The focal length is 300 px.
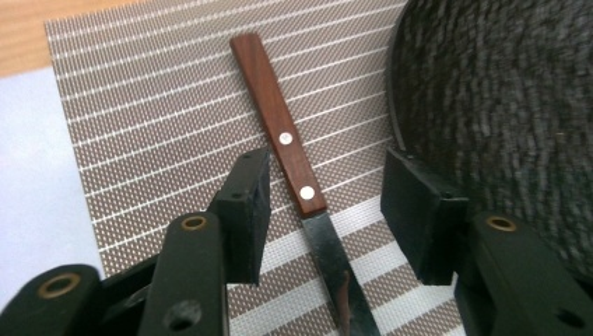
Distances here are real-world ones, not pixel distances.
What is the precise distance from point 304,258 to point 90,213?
0.097m

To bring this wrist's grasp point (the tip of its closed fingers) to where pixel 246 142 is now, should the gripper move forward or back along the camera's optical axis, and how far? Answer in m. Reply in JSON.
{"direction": "forward", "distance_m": 0.038}

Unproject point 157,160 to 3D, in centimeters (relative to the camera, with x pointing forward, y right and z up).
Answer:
(14.3, -6.6, 0.4)

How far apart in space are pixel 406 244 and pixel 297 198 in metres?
0.057

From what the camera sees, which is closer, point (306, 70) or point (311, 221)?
point (311, 221)

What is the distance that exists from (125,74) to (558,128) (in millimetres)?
230

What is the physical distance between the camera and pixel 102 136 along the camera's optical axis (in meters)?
0.143

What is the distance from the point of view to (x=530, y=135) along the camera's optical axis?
15.9cm

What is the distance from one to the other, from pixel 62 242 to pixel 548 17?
0.277 m

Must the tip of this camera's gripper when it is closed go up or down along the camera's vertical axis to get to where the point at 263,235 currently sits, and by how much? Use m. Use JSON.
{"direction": "down", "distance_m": 0.019}

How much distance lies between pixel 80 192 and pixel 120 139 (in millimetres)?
29

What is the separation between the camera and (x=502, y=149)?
6.05 inches

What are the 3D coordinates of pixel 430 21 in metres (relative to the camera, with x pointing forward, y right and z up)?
(0.159, 0.070, 0.077)

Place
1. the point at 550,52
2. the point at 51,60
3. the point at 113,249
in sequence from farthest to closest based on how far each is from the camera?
the point at 550,52 > the point at 51,60 > the point at 113,249

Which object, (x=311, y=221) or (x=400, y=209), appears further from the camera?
(x=311, y=221)

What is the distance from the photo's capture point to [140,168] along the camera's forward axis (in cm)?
14.1

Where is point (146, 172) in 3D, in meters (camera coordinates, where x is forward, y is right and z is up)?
(0.141, -0.070, -0.002)

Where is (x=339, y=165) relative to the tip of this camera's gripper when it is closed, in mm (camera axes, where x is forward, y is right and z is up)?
(40, 11, 3)

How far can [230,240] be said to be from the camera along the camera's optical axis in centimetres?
7.9

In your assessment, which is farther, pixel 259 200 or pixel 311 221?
pixel 311 221

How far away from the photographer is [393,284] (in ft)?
0.452

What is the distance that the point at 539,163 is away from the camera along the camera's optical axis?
15.4 centimetres

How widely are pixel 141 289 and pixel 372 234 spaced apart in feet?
0.341

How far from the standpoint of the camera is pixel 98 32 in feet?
0.521

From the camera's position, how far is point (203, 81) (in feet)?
0.514

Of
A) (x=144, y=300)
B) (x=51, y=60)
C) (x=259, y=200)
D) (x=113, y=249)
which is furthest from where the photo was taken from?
(x=51, y=60)

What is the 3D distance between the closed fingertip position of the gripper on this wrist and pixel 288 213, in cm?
3.8
